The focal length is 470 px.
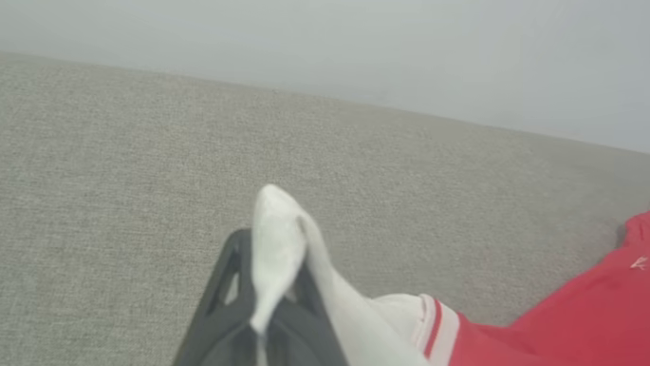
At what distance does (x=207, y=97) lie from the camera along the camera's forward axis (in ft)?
1.263

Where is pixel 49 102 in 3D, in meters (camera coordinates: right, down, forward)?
(-0.199, -0.059, 0.320)

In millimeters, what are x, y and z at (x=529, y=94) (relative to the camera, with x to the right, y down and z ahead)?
(288, -125, 697)

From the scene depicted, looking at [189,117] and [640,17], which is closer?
[189,117]

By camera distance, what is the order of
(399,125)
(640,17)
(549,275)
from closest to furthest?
(549,275)
(399,125)
(640,17)

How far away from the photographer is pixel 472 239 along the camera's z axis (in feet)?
1.026

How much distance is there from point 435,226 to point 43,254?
231 millimetres

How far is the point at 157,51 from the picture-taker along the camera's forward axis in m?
0.556

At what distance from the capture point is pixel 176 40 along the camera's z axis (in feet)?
1.812

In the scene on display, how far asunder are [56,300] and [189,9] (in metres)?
0.424

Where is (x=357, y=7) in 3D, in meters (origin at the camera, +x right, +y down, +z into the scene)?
(0.036, -0.209, 0.570)

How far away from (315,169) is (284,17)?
0.300 m

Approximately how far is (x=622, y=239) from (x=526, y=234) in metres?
0.089

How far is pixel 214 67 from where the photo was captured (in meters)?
0.581

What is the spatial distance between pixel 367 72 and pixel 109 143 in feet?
1.321

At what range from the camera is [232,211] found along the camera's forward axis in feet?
0.889

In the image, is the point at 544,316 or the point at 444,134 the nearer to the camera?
the point at 544,316

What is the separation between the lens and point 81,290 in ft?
0.662

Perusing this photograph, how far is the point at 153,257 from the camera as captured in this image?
0.228m

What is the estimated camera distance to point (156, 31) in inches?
21.28

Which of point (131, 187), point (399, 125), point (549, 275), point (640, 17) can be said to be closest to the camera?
point (131, 187)

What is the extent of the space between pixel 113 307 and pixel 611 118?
776mm

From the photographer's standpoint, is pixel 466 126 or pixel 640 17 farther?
pixel 640 17
